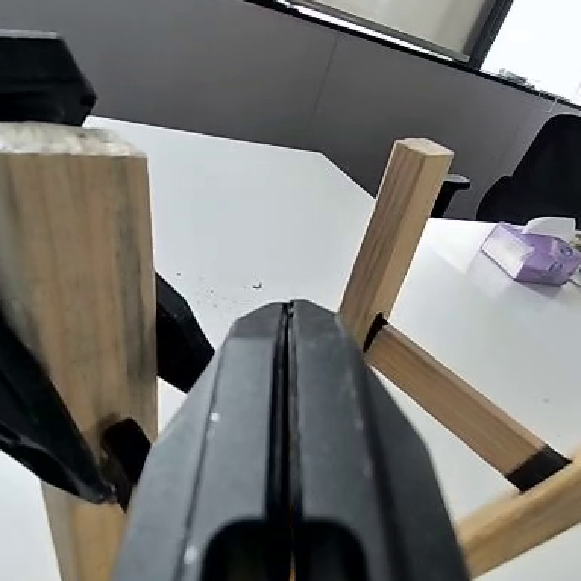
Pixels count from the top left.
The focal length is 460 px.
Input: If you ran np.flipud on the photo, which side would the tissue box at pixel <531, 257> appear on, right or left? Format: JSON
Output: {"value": "right"}
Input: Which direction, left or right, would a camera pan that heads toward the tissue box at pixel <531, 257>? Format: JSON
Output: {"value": "right"}
